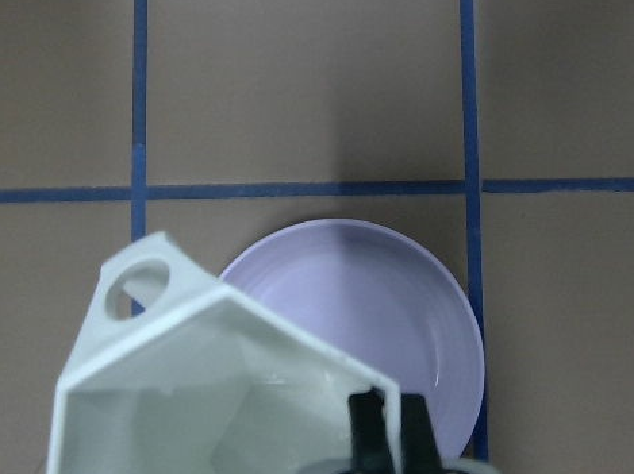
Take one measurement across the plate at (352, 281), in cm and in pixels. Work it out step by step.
Real span ~ 17.4 cm
Opposite edges: (281, 229), (483, 391)
Apparent span = sqrt((483 - 281)**2 + (391 - 229)**2) = 259 px
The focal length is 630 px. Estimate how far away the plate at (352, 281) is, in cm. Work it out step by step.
Distance = focal length * real span / apparent span = 630 * 17.4 / 259 = 42.3 cm
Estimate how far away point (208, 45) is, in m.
0.453
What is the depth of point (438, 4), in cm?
45.8
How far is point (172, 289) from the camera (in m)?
0.177
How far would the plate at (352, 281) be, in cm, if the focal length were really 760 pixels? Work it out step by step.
Distance = focal length * real span / apparent span = 760 * 17.4 / 259 = 51.1 cm
